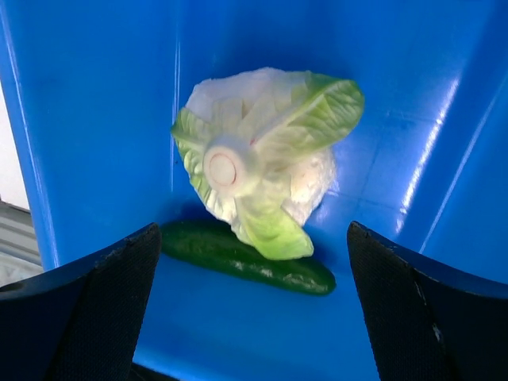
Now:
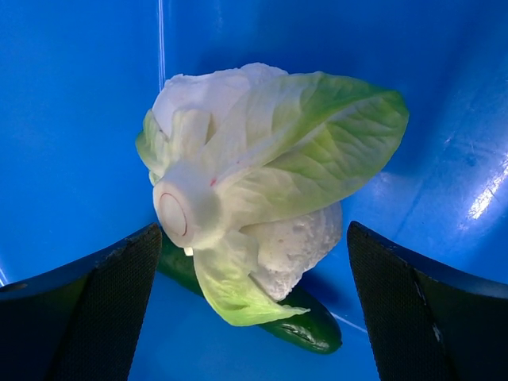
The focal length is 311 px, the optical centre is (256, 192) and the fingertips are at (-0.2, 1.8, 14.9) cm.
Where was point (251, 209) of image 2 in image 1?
[280, 156]
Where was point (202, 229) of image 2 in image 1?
[247, 175]
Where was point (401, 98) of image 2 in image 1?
[358, 84]
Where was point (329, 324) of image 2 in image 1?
[324, 270]
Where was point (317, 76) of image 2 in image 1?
[309, 73]
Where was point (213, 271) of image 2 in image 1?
[252, 211]
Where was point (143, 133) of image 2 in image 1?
[178, 126]
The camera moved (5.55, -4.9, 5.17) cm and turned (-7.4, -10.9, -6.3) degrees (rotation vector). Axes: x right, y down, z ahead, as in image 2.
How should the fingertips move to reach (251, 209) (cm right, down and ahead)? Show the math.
Match in image 1: (280, 156)
Lens distortion: small
Without the rotation = (280, 156) rotated by (7.4, 10.9, 6.3) degrees = (349, 119)
Shift in x = 349 − 251 = 98 px
Pixels from centre = 349 − 256 = 93 px
Depth = (focal length × move right − pixels from centre × move ahead) / shift = (311 × 5.55 − 93 × 5.17) / 98 = (1726.05 − 480.81) / 98 = 1245.24 / 98 = 12.7 cm
Right of the camera = (x − centre x) × depth / focal length = (251 − 256) × 12.7 / 311 = -0.2 cm
Down from the camera = (y − centre y) × depth / focal length = (209 − 192) × 12.7 / 311 = 0.7 cm
From the fingertips = (right, down, depth) − fingertips = (-0.2, 0.7, 12.7) − (-0.2, 1.8, 14.9) = (0.0, -1.1, -2.2) cm
Is that point where the fingertips would close? no
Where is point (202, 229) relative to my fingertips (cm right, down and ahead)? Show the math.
Match in image 1: (247, 175)
Lens distortion: small
Without the rotation = (247, 175) rotated by (7.4, 10.9, 6.3) degrees = (311, 136)
Shift in x = 311 − 202 = 109 px
Pixels from centre = 311 − 256 = 55 px
Depth = (focal length × move right − pixels from centre × move ahead) / shift = (311 × 5.55 − 55 × 5.17) / 109 = (1726.05 − 284.35) / 109 = 1441.7 / 109 = 13.2 cm
Right of the camera = (x − centre x) × depth / focal length = (202 − 256) × 13.2 / 311 = -2.3 cm
Down from the camera = (y − centre y) × depth / focal length = (229 − 192) × 13.2 / 311 = 1.6 cm
From the fingertips = (right, down, depth) − fingertips = (-2.3, 1.6, 13.2) − (-0.2, 1.8, 14.9) = (-2.1, -0.2, -1.7) cm
Is that point where the fingertips would close? maybe
